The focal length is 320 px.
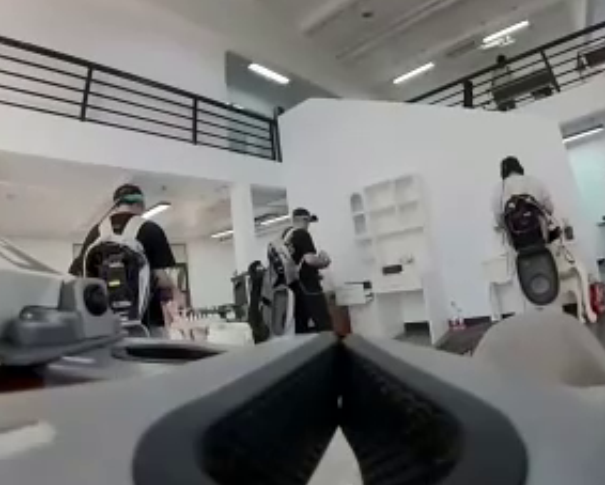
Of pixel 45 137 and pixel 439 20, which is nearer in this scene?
pixel 45 137

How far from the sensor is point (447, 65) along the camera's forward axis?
6732mm

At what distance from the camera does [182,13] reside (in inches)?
163.22

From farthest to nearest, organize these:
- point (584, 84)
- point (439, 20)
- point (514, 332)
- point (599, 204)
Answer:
point (439, 20)
point (599, 204)
point (584, 84)
point (514, 332)

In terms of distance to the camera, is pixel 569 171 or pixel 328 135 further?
pixel 328 135

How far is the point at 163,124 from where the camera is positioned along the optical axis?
12.804 ft

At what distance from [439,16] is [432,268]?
19.060 ft

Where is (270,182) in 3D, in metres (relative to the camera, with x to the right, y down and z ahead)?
(-0.504, -0.910, 4.921)

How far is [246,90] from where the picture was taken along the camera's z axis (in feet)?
19.27

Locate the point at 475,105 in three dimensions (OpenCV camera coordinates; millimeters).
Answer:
(2969, -2285, 4685)

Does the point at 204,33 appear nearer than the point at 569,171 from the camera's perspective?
No

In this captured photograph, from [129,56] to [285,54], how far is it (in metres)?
3.27

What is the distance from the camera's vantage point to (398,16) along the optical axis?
18.307ft

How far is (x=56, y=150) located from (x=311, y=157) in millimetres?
3234

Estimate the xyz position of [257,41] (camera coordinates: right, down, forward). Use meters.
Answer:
(-0.930, -3.680, 5.259)

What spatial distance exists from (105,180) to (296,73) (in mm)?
4195

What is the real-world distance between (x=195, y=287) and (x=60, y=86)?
6225mm

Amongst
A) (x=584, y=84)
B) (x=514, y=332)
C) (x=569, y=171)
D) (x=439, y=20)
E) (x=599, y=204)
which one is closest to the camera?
(x=514, y=332)

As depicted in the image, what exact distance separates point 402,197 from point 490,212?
39.62 inches

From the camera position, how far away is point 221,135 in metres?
4.54

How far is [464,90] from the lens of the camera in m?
4.62

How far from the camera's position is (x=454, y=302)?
3324mm

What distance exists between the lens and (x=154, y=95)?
3823 millimetres
